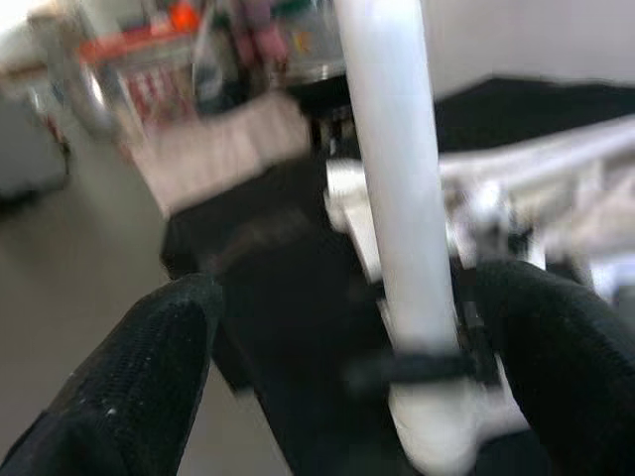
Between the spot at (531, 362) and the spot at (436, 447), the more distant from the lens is the spot at (436, 447).
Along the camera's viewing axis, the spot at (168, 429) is 3 in out.
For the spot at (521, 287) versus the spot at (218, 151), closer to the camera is the spot at (521, 287).
